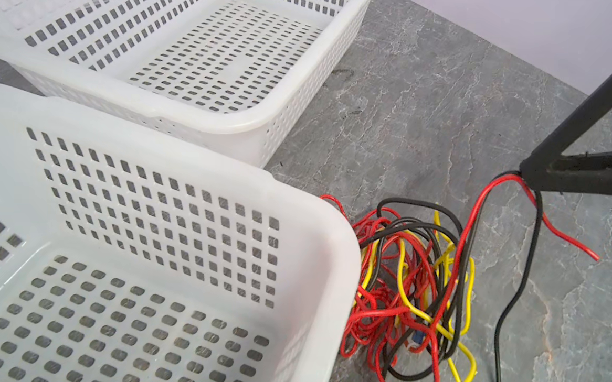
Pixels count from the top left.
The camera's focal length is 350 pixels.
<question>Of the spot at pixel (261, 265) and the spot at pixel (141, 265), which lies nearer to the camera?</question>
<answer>the spot at pixel (261, 265)</answer>
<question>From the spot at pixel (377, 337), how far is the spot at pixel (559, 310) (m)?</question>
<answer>0.156 m</answer>
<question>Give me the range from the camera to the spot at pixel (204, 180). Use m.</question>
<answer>0.197 m</answer>
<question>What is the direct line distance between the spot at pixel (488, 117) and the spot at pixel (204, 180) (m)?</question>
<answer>0.340 m</answer>
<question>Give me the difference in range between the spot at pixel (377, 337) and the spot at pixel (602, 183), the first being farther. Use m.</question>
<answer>0.082 m</answer>
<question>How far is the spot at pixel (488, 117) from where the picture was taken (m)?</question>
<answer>0.393 m</answer>
